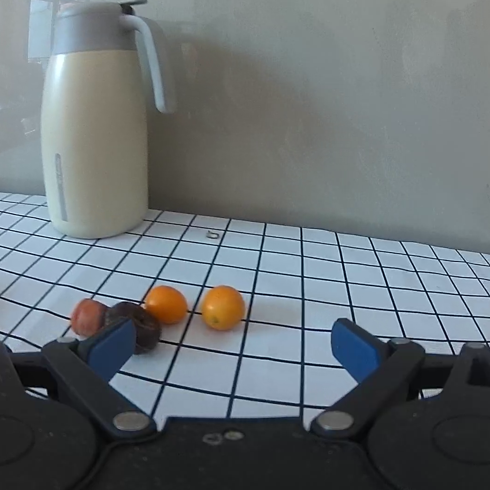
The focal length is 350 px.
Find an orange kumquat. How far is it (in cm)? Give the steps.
Pixel: (167, 304)
Opposite edges: (150, 290), (184, 319)
Span in the image = √((184 − 150)² + (319 − 290)²) = 45 px
Actual span ≈ 3.5 cm
Distance = focal length × actual span / span in the image = 350 × 3.5 / 45 = 27.2 cm
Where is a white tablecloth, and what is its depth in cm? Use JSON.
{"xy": [382, 297], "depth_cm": 32.8}
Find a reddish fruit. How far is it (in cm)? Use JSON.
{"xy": [88, 316], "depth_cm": 23.8}
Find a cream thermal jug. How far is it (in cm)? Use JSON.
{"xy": [95, 125], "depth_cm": 33.0}
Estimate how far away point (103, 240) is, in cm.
38.8
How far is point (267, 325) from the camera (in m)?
0.284
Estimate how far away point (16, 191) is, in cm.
52.6
